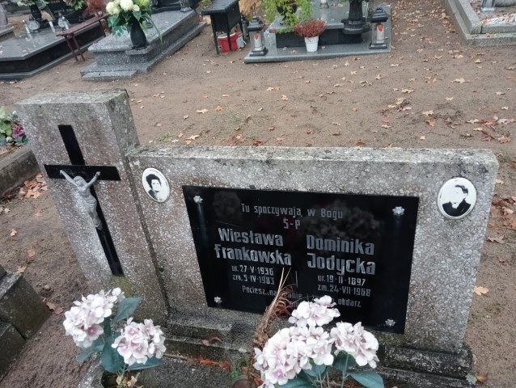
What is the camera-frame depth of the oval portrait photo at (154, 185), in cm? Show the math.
Opposite edges: (145, 169), (166, 201)
Actual size parallel to the image plane ≈ 11.3 cm
Apparent size = sqrt((166 - 145)^2 + (201 - 169)^2) = 38 px
Focal length ≈ 420 px
Depth = focal length * actual size / apparent size = 420 * 11.3 / 38 = 124.9 cm
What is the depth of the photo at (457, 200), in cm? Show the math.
Opposite edges: (457, 177), (457, 218)
Actual size parallel to the image plane ≈ 10.0 cm
Apparent size = 218 - 177 = 41 px
Depth = focal length * actual size / apparent size = 420 * 10.0 / 41 = 102.4 cm
